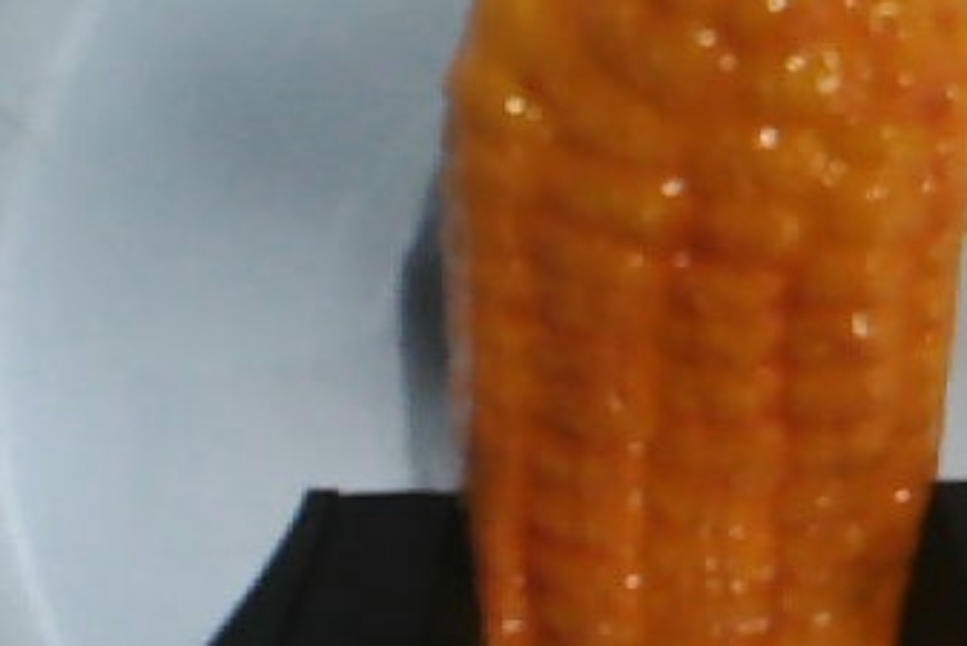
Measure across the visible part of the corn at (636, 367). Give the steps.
Actual size ~ 3.7 cm
Edge pixels: (458, 359), (942, 382)
Size in the image = sqrt((942 - 458)**2 + (382 - 359)**2) = 485 px
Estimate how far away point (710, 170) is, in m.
0.098
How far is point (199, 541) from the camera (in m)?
0.159
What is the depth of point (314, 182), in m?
0.154
